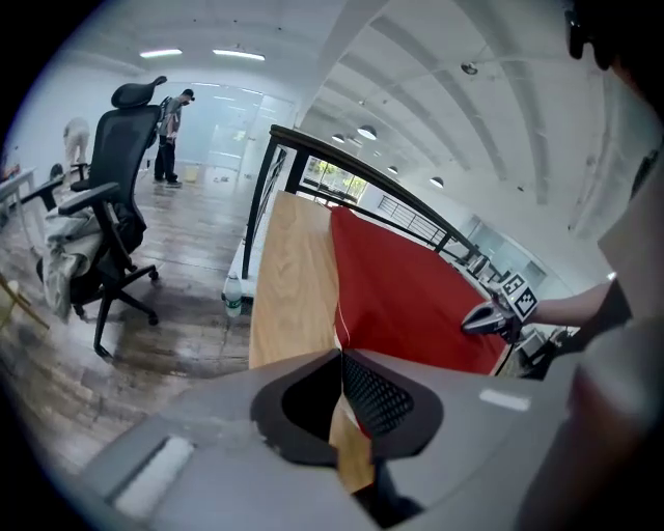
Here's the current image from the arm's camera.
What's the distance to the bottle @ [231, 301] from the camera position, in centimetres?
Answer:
It's about 75.8 cm away.
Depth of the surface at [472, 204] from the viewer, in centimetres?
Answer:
432.2 cm.
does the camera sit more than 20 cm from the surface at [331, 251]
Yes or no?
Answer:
yes
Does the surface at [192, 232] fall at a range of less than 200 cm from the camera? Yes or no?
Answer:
yes
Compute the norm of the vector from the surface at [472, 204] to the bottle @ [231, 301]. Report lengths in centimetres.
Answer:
Looks like 693.1 cm.
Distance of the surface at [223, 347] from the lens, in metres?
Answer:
Somewhere near 0.688 m.
